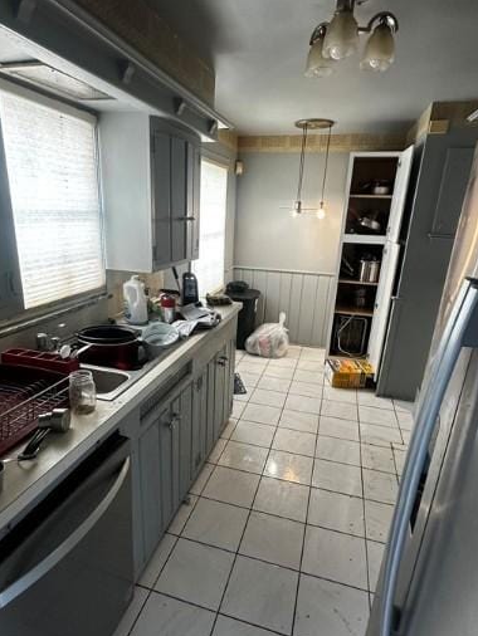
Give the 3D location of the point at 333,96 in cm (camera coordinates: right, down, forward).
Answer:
(69, -163, 292)

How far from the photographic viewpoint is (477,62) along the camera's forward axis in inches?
90.8

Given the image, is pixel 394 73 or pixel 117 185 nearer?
pixel 117 185

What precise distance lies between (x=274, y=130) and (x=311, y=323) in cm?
226

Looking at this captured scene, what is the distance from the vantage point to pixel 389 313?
343cm

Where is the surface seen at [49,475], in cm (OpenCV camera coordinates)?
(-51, 43, 95)

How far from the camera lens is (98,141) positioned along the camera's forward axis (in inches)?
82.0

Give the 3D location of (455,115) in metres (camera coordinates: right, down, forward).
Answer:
(1.69, -1.57, 3.13)

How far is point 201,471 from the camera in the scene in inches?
93.0

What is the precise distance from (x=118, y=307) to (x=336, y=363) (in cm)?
242

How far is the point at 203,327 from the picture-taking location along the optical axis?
7.21 ft

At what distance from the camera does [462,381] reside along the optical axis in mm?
684

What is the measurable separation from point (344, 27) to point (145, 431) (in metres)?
1.78

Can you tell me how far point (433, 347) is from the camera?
3.75ft

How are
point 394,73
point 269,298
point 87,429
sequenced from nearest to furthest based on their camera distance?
point 87,429 < point 394,73 < point 269,298

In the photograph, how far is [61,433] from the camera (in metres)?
1.11

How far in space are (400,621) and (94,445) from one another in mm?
920

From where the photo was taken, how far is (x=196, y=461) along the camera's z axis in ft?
7.27

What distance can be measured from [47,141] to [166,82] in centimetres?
62

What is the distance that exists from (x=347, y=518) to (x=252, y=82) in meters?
2.84

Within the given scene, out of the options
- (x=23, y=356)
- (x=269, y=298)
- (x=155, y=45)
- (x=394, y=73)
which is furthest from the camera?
(x=269, y=298)

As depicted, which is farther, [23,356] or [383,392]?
[383,392]
